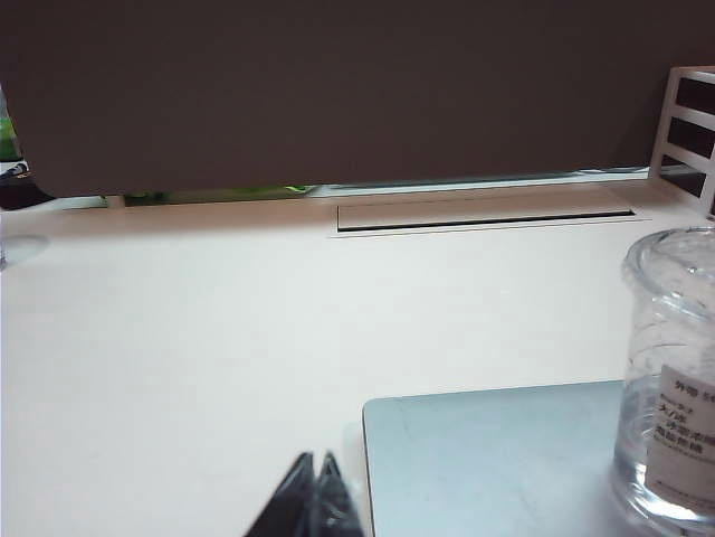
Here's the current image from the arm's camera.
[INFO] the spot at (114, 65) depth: 631 mm
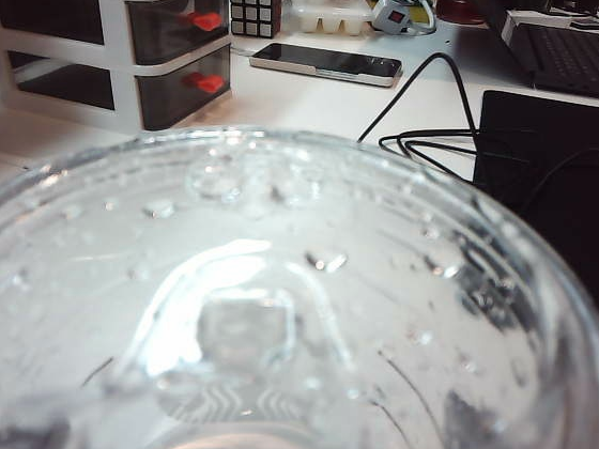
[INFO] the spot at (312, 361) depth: 208 mm
